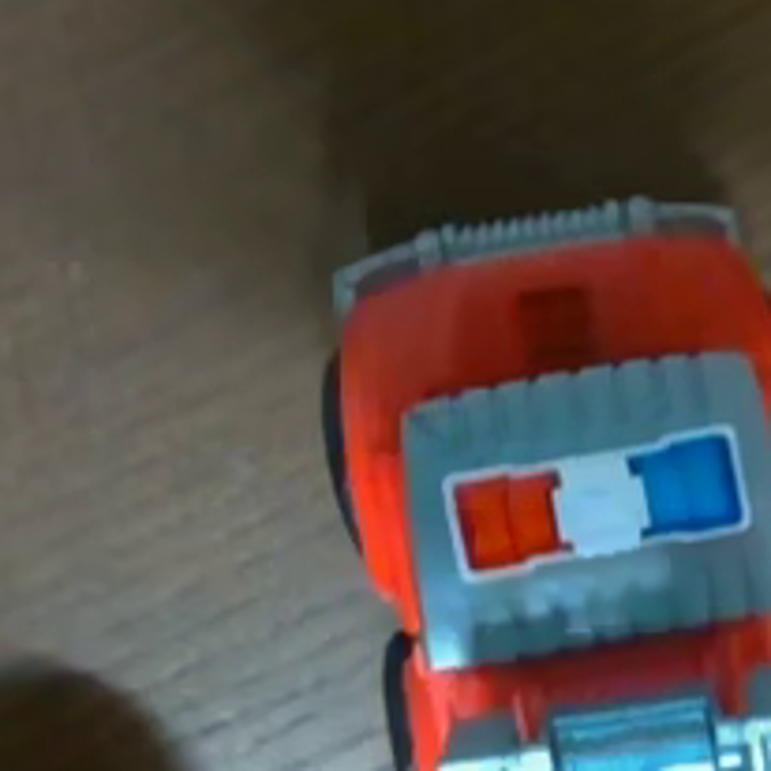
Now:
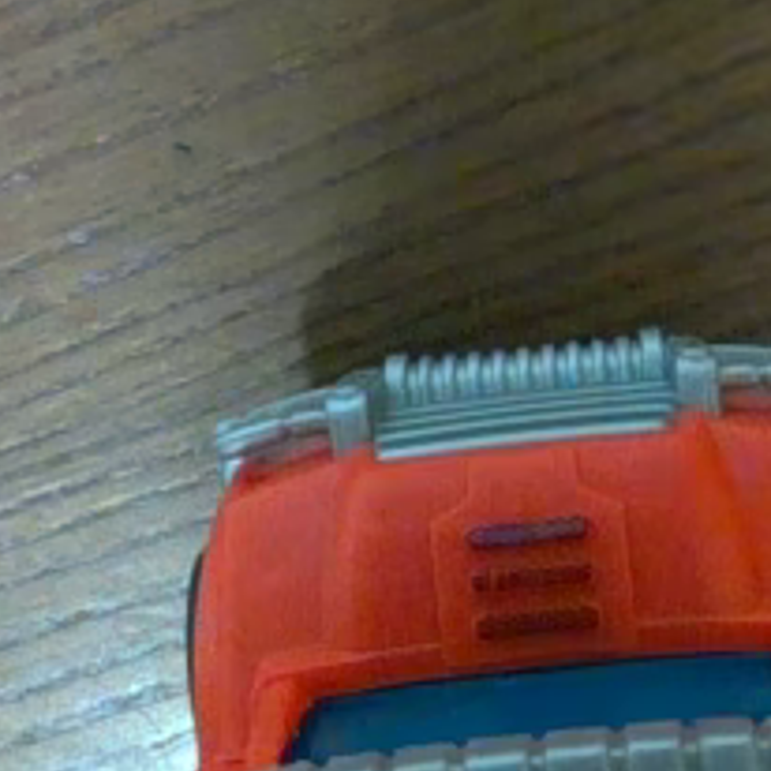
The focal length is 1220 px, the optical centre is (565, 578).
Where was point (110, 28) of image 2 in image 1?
[146, 51]
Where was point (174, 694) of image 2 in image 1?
[222, 505]
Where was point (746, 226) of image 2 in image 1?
[578, 143]
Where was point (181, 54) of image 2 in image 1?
[195, 64]
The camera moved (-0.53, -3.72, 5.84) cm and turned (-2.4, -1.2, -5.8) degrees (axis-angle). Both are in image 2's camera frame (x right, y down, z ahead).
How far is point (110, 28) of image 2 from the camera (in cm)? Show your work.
Match in image 1: (146, 51)
Lens distortion: small
Corrected for the turn = (146, 51) rotated by (2.4, 1.2, 5.8) degrees = (225, -46)
Shift in x = 225 - 110 = 115 px
Pixels from centre = 225 - 565 = -340 px
Depth = (focal length × move right - pixels from centre × move ahead) / shift = (1220 × (-0.53) - (-340) × 5.84) / 115 = (-646.6 - (-1985.6)) / 115 = 1339 / 115 = 11.6 cm
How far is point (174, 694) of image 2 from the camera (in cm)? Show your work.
Match in image 1: (222, 505)
Lens distortion: small
Corrected for the turn = (222, 505) rotated by (2.4, 1.2, 5.8) degrees = (260, 421)
Shift in y = 421 - 694 = -273 px
Pixels from centre = 421 - 578 = -157 px
Depth = (focal length × move down - pixels from centre × move ahead) / shift = (1220 × (-3.72) - (-157) × 5.84) / (-273) = (-4538.4 - (-916.88)) / (-273) = -3621.52 / (-273) = 13.3 cm
